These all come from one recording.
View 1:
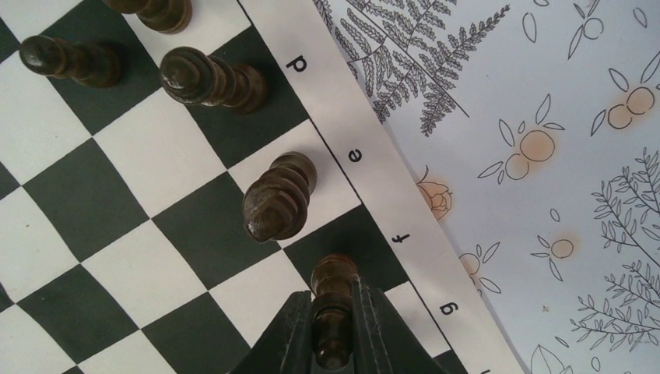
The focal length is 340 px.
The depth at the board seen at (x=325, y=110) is 12.0 cm.
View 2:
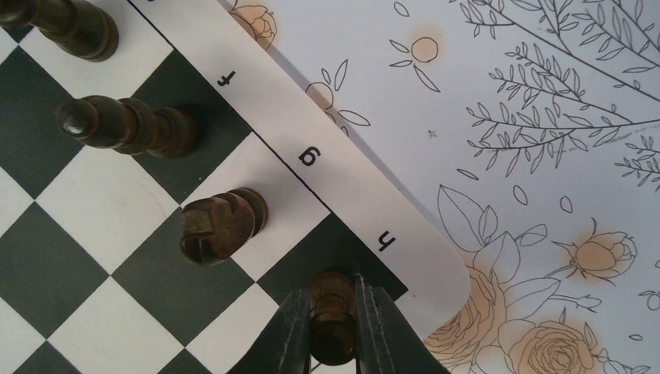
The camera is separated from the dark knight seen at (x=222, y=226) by 8.2 cm.
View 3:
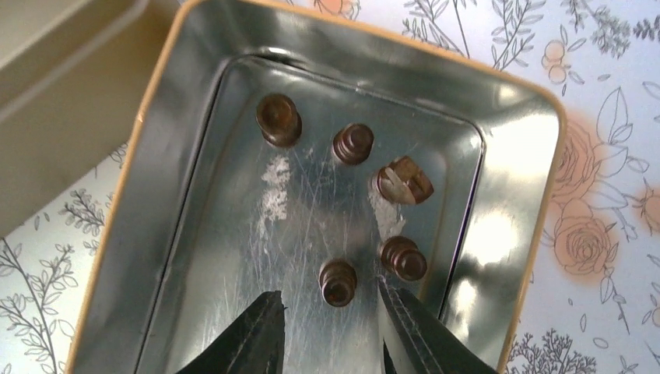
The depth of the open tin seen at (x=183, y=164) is 12.8 cm.
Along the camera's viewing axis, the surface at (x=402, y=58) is 10.4 cm out.
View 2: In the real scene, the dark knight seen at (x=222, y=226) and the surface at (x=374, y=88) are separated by 6.4 cm, point to point.
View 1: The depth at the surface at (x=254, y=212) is 7.5 cm.
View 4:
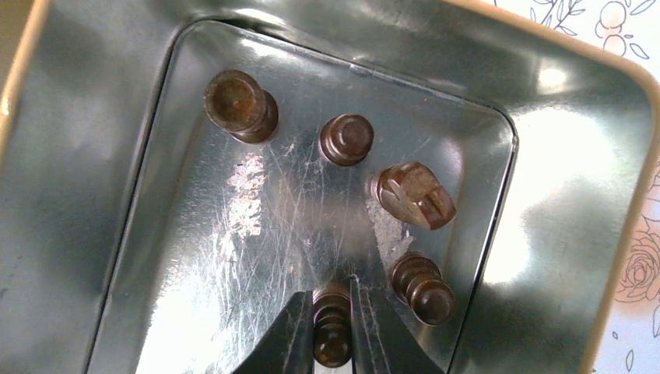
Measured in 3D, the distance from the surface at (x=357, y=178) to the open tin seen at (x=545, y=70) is 5.7 cm.
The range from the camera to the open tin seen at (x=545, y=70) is 7.3 cm.
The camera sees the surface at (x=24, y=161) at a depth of 6.3 cm.
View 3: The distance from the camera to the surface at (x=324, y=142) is 13.9 cm.
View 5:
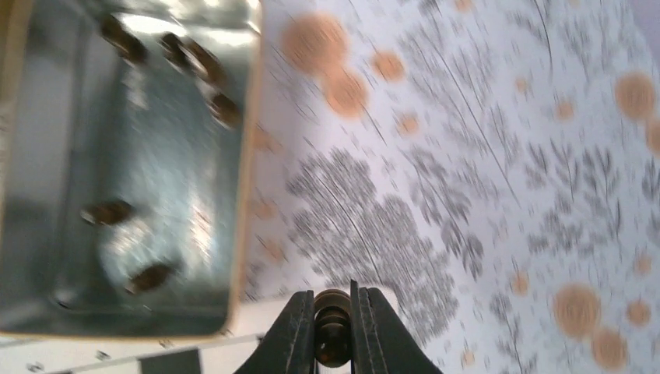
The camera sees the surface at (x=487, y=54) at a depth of 25.5 cm.
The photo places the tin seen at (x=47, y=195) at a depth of 20.1 cm.
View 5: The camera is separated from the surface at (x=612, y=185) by 26.3 cm.
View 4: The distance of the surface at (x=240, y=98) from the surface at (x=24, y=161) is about 4.3 cm.
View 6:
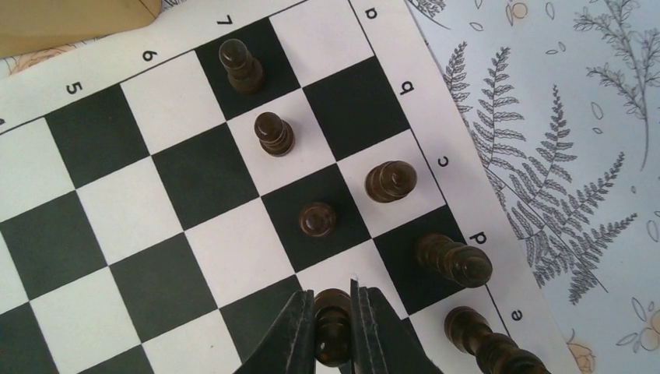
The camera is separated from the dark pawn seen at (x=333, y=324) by 7.5 cm.
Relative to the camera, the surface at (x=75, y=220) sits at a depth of 14.7 cm.
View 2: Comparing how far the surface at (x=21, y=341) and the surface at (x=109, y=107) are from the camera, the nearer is the surface at (x=109, y=107).
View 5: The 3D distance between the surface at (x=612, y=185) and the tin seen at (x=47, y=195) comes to 40.2 cm.
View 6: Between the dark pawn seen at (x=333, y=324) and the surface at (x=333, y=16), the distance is 13.4 cm.
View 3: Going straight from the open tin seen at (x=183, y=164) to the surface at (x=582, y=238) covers 17.3 cm.
